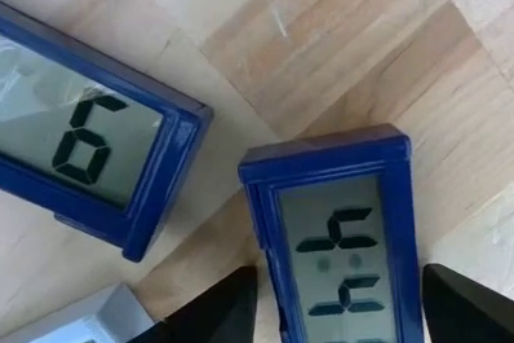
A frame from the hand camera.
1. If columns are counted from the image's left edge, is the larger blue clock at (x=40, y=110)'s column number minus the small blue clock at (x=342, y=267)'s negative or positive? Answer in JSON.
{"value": "negative"}
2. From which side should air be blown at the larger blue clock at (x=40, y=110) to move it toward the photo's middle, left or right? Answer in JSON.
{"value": "left"}
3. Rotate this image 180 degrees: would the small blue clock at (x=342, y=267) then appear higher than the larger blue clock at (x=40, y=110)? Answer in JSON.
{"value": "yes"}
